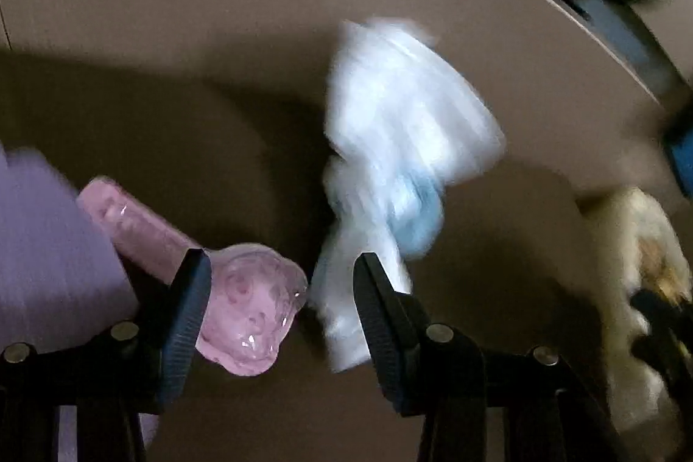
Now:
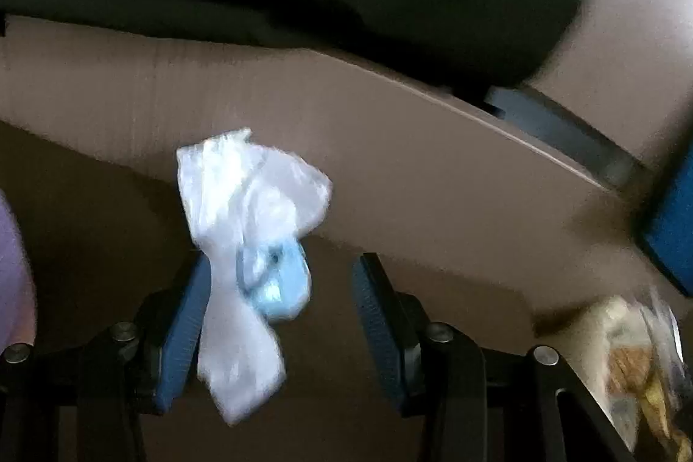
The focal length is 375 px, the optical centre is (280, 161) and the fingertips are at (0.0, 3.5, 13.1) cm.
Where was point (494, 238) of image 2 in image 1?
[560, 128]
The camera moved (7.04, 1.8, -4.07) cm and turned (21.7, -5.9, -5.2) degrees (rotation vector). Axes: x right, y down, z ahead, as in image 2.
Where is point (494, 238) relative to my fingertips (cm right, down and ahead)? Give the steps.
In image 1: (560, 128)
Lens distortion: too large to triangulate
Depth by eye ≈ 22.0 cm
Right of the camera ≈ 14.4 cm
Down from the camera ≈ 5.3 cm
From the fingertips = (right, down, depth) − fingertips = (14.4, 5.3, 22.0) − (0.0, 3.5, 13.1) = (14.4, 1.8, 8.9) cm
Is that point where the fingertips would close? no
